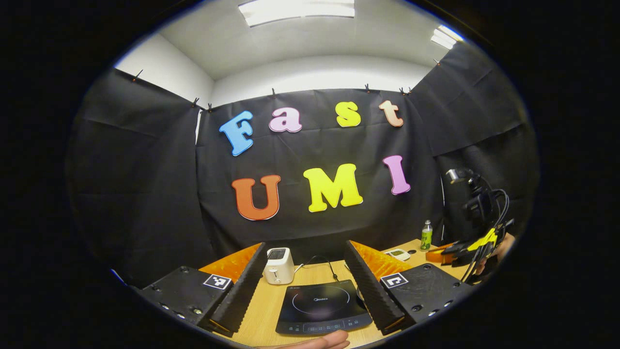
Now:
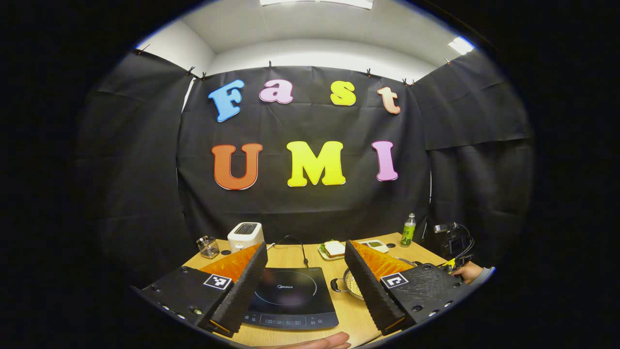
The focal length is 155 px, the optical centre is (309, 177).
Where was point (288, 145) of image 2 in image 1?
[305, 173]
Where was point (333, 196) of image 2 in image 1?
[353, 215]
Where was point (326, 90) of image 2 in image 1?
[331, 113]
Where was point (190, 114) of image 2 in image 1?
[203, 148]
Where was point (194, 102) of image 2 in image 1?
[206, 136]
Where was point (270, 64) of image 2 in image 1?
[273, 91]
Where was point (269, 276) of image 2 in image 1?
[305, 294]
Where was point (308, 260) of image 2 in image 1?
[337, 275]
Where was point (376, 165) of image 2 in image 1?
[389, 180]
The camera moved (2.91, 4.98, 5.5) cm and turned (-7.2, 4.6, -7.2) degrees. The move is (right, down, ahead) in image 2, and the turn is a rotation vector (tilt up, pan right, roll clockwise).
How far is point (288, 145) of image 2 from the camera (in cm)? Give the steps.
Same point in image 1: (305, 173)
Lens distortion: small
Corrected for the turn = (305, 173) rotated by (7.2, -4.6, 7.2) degrees = (294, 152)
Disparity in y = 152 - 145 = 7 px, too small to triangulate
Depth by eye ≈ 81.8 cm
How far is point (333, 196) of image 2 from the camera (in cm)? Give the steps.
Same point in image 1: (353, 215)
Lens distortion: too large to triangulate
Depth by eye ≈ 84.2 cm
